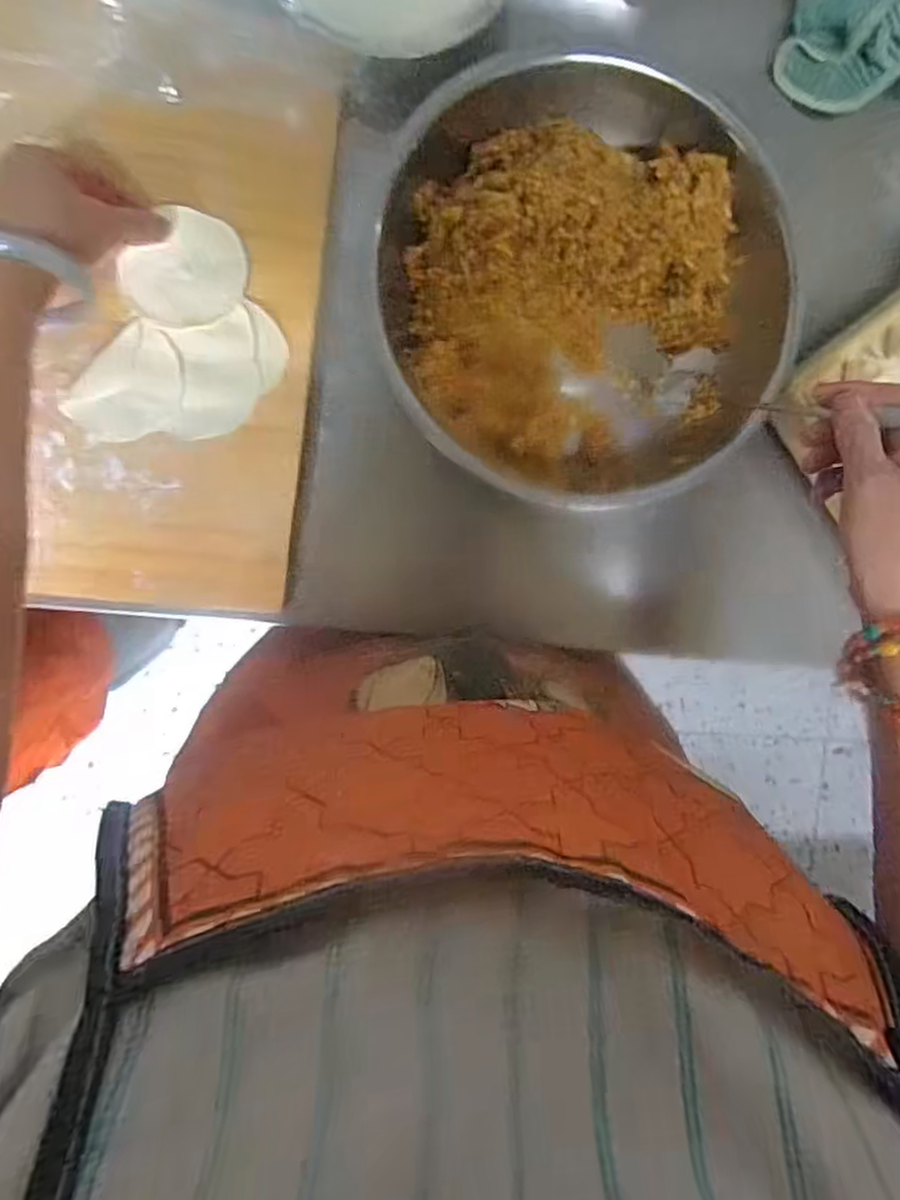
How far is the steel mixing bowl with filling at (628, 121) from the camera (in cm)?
47.2
